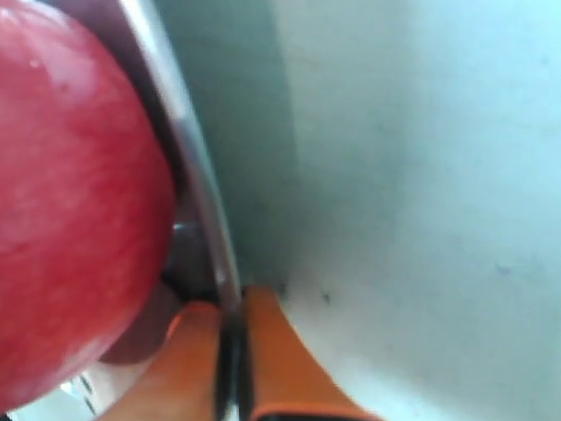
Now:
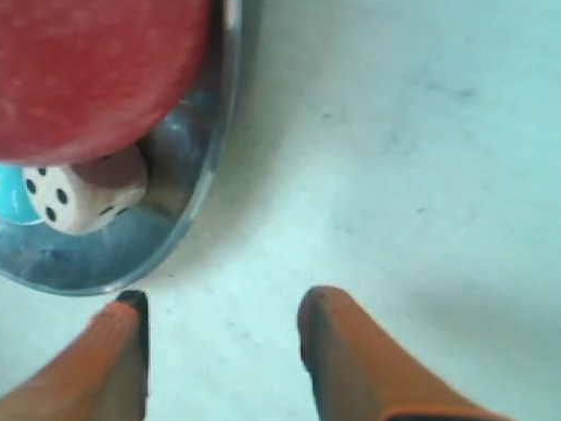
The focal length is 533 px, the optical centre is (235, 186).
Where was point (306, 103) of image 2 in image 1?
[467, 257]
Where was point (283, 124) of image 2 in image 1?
[434, 281]
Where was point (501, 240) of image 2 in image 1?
out of view
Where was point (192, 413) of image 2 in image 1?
out of view
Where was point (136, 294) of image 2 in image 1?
on the gripper
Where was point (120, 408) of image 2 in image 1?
on the gripper
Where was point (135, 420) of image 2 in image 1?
on the gripper
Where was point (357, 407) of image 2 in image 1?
on the gripper
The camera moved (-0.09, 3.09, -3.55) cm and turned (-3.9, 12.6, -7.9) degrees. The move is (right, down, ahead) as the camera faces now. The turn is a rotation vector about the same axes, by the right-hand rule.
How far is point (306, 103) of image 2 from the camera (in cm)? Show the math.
Match in image 1: (467, 257)
Lens distortion: small
Without the rotation = (467, 257) rotated by (3.9, -12.6, 7.9) degrees = (328, 238)
Parallax in y = 238 - 103 = 135 px
Pixels from centre = 238 - 186 = 52 px
Depth = (focal length * move down - pixels from centre * move ahead) / parallax = (533 * 3.09 - 52 * (-3.55)) / 135 = (1646.97 - (-184.6)) / 135 = 1831.57 / 135 = 13.6 cm
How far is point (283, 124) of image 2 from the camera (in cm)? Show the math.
Match in image 1: (434, 281)
Lens distortion: small
Without the rotation = (434, 281) rotated by (3.9, -12.6, 7.9) degrees = (296, 257)
Parallax in y = 257 - 124 = 133 px
Pixels from centre = 257 - 186 = 71 px
Depth = (focal length * move down - pixels from centre * move ahead) / parallax = (533 * 3.09 - 71 * (-3.55)) / 133 = (1646.97 - (-252.05)) / 133 = 1899.02 / 133 = 14.3 cm
